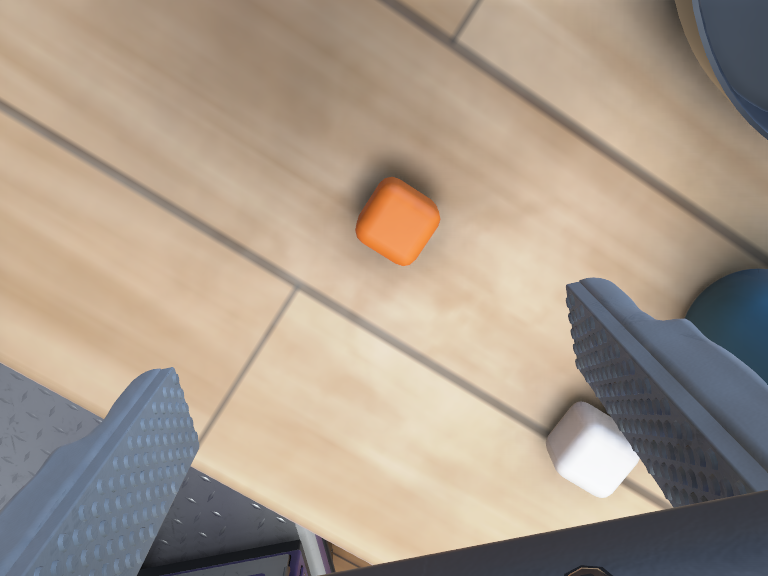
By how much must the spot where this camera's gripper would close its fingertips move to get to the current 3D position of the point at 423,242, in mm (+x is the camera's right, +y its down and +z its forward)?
(18, -39, 98)

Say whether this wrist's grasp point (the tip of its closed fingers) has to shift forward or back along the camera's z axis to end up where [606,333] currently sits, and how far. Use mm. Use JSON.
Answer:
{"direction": "back", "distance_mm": 38}

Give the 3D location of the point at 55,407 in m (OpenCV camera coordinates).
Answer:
(-0.432, 0.157, 0.935)

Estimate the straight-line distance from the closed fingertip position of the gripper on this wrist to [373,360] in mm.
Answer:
141

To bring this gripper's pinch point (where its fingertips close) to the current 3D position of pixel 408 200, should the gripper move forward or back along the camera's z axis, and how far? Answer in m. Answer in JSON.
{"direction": "forward", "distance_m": 0.092}

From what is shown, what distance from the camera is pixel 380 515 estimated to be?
1.141 ft

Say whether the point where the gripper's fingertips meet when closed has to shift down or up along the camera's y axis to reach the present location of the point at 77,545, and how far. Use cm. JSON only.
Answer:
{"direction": "down", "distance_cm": 2.3}

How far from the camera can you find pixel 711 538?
6.6 centimetres

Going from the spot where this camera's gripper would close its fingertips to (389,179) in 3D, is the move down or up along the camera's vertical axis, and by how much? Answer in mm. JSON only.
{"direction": "up", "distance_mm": 65}

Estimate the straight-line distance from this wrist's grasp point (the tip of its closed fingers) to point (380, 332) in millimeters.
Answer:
136

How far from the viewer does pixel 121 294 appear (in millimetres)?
316

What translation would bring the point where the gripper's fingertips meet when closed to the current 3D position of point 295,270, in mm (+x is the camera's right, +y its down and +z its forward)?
(-37, -28, 128)

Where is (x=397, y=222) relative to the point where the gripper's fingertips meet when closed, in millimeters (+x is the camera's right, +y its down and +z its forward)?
(7, -46, 94)

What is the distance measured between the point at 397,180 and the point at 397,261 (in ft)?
0.109

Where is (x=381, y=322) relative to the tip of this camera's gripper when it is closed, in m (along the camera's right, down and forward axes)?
(0.001, -0.005, 0.135)

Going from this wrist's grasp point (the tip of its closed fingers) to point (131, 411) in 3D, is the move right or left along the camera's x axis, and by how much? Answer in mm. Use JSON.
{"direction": "left", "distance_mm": 55}

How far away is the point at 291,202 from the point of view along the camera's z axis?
0.998 ft

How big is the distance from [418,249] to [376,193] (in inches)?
1.09

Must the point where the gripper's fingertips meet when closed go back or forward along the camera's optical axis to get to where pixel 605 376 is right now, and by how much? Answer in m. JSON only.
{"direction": "back", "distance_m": 0.030}

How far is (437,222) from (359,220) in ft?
0.102
